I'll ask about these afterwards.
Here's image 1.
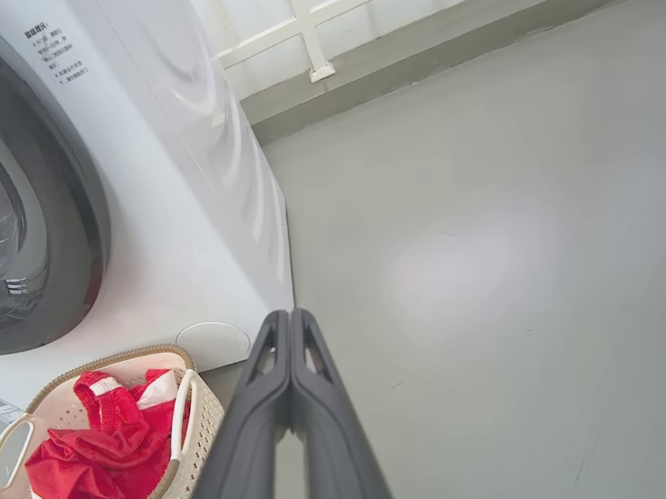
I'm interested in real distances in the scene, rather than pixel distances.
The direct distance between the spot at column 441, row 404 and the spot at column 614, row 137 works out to 61.7 centimetres.
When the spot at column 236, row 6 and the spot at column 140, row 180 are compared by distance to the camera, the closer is the spot at column 140, row 180.
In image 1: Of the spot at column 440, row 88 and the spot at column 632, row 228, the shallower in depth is the spot at column 632, row 228.
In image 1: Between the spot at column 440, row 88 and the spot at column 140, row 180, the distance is 97.3 centimetres.
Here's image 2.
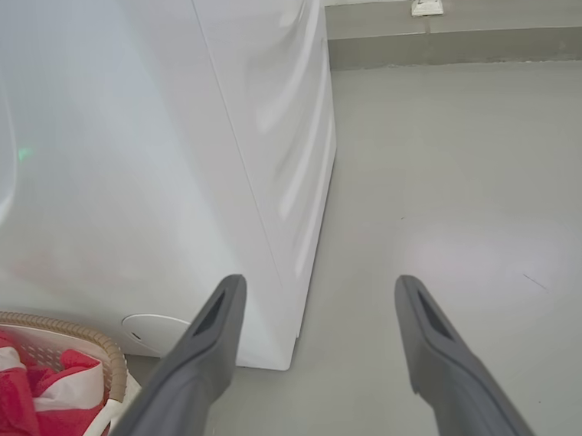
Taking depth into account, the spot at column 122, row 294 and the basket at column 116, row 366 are 6.3 centimetres apart.
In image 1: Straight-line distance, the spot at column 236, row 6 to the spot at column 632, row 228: 118.7 centimetres.
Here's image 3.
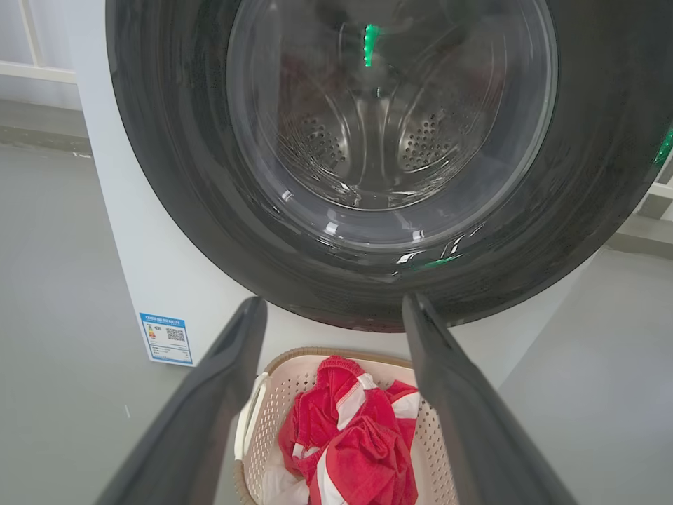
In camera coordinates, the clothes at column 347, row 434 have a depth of 36.5 centimetres.
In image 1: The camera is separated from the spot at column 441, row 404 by 52.0 centimetres.
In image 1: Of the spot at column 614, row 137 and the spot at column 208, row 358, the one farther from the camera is the spot at column 614, row 137.
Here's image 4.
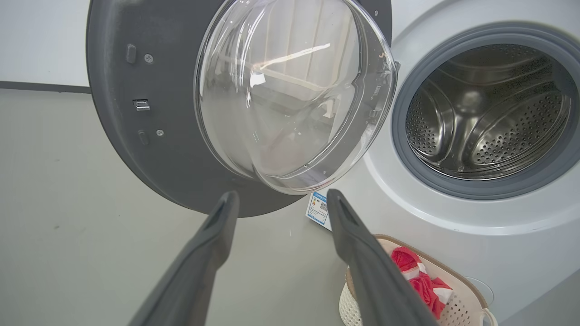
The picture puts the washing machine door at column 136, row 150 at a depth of 23.9 centimetres.
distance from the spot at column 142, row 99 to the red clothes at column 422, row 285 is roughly 63.8 centimetres
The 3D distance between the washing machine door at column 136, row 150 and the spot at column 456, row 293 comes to 72.3 centimetres.
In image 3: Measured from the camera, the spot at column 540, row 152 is 33.2 centimetres away.
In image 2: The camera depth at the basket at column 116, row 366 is 31.8 centimetres.
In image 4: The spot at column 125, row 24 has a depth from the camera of 18.0 centimetres.
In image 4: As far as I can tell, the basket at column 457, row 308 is 52.2 centimetres from the camera.
